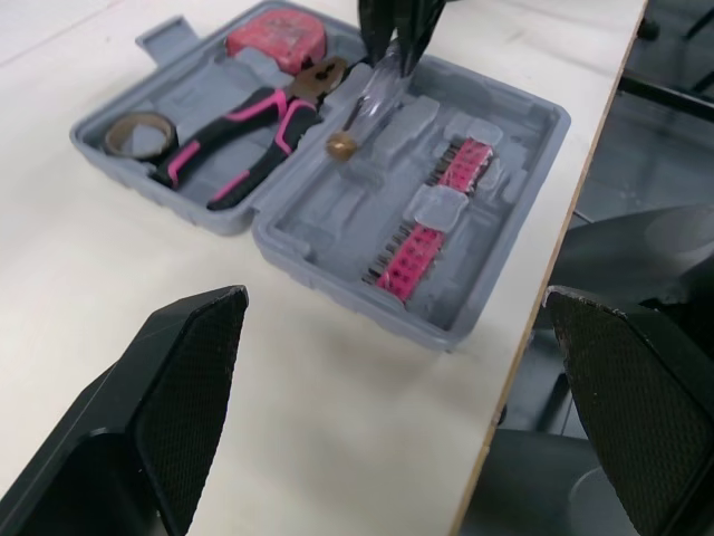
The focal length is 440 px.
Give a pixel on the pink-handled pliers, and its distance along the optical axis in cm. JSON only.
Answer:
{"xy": [240, 128], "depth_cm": 26.8}

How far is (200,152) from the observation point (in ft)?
0.835

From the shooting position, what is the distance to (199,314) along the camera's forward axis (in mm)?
77

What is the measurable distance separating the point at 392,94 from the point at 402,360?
0.447ft

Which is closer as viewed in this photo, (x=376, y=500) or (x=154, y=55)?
(x=376, y=500)

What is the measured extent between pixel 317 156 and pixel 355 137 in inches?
0.98

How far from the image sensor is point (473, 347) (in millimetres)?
213

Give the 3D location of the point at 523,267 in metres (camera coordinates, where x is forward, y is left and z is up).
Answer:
(0.241, -0.091, -0.001)

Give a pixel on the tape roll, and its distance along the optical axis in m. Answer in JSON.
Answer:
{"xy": [131, 133], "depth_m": 0.265}

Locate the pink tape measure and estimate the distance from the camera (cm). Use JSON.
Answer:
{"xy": [279, 26], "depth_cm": 32.0}

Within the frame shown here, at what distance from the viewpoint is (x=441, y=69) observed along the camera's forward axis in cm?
30.8

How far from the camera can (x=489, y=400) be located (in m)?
0.200

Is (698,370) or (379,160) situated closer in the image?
(698,370)

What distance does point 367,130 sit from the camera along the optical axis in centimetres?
26.3

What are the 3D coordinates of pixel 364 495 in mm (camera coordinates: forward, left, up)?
(176, -3, -93)

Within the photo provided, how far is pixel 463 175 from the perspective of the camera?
0.254m

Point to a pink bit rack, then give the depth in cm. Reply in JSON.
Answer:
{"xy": [411, 262], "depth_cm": 21.8}

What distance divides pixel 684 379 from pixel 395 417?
0.469 feet

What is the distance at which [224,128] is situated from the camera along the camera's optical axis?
263 mm

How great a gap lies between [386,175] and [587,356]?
188 mm

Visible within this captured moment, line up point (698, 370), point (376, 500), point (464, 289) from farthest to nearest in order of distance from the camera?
point (464, 289) > point (376, 500) > point (698, 370)
